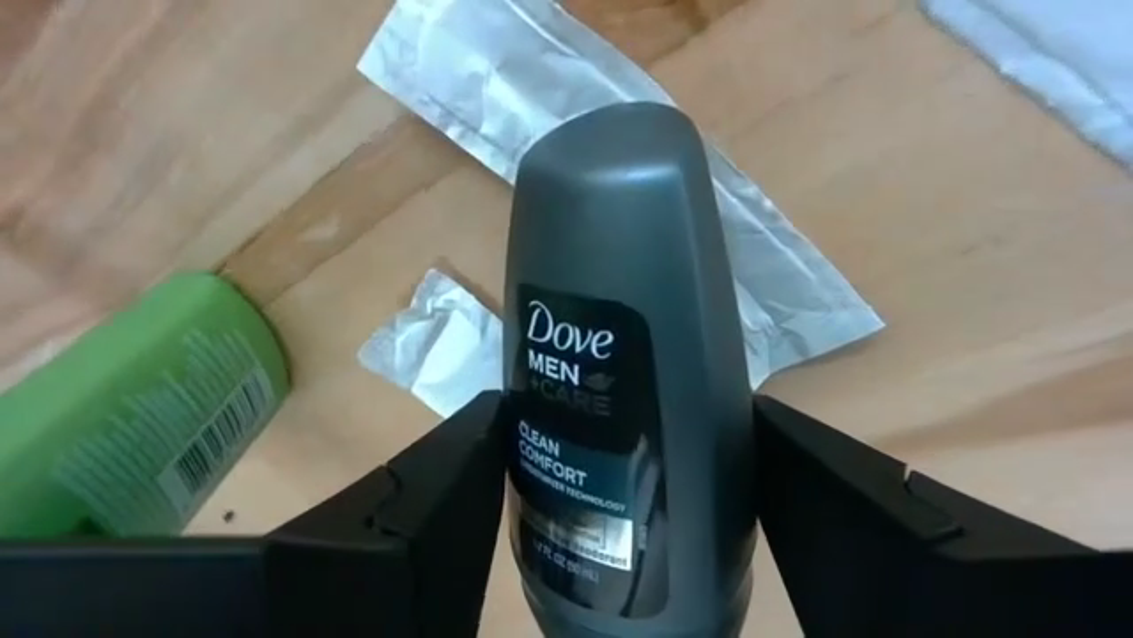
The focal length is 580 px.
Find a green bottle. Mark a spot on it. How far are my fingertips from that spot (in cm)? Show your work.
Where the fingertips would meet: pixel (623, 424), depth ≈ 11.0 cm
Green bottle: pixel (133, 417), depth ≈ 9.2 cm
Ahead = object depth - fingertip depth = 9.2 - 11.0 = -1.8 cm
Right of the fingertips ≈ -8.1 cm
Down from the fingertips ≈ -0.4 cm
Distance = sqrt(ahead^2 + right^2 + down^2) = sqrt((-1.8)^2 + (-8.1)^2 + (-0.4)^2) = 8.3 cm
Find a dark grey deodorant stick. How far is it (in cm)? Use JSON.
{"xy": [622, 337], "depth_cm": 7.9}
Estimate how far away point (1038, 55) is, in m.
0.072
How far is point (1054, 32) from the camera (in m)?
0.070
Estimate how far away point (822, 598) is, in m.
0.075
